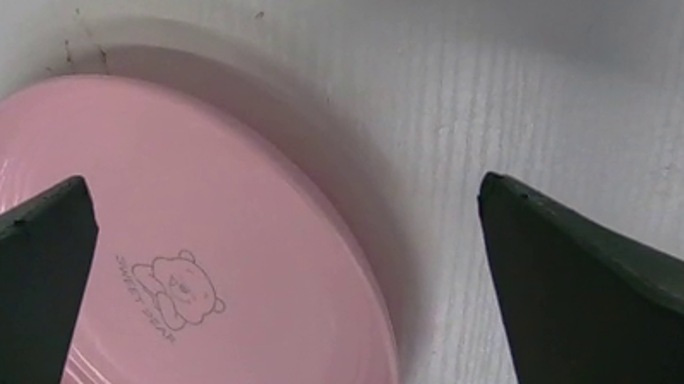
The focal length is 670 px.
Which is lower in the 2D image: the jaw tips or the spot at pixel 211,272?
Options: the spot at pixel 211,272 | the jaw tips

the spot at pixel 211,272

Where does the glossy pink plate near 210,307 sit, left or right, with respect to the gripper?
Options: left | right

left

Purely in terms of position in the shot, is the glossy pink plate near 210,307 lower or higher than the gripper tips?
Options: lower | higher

lower

